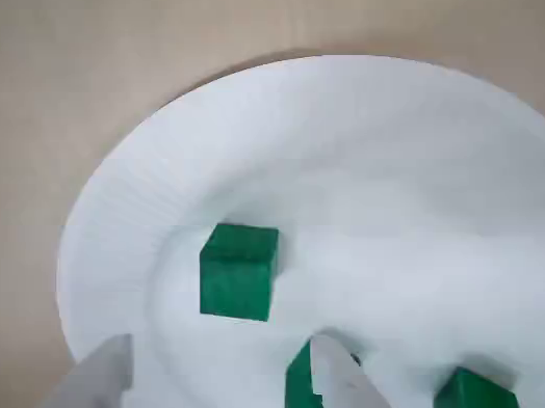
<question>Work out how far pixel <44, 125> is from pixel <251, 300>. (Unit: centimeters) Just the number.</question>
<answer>10.2</answer>
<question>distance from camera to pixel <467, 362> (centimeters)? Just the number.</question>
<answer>14.3</answer>
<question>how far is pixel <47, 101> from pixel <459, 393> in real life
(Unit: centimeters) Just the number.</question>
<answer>18.3</answer>
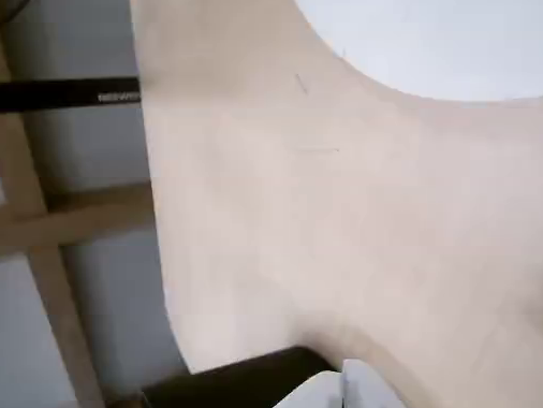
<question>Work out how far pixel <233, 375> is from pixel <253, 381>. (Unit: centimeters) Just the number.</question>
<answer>1.0</answer>
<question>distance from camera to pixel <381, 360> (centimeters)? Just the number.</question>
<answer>15.6</answer>
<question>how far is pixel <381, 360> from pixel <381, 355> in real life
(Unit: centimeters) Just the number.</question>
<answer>0.2</answer>
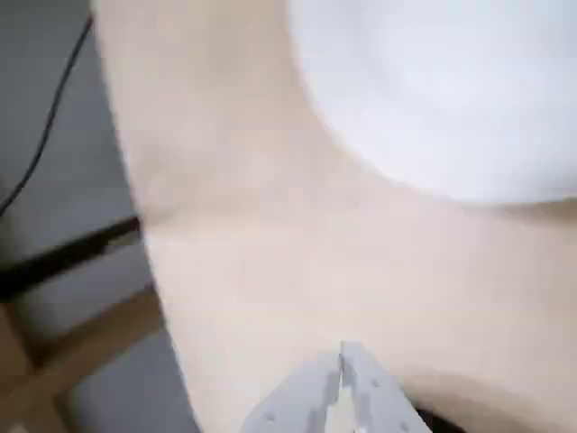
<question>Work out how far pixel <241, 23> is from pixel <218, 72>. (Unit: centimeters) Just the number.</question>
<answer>3.5</answer>
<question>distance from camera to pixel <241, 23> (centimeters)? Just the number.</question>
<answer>20.0</answer>
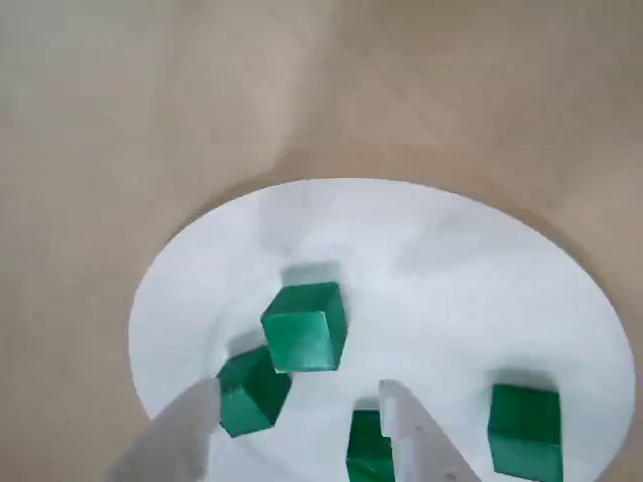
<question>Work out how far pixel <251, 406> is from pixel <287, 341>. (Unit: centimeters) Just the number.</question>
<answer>3.4</answer>
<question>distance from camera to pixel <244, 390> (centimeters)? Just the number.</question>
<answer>13.1</answer>
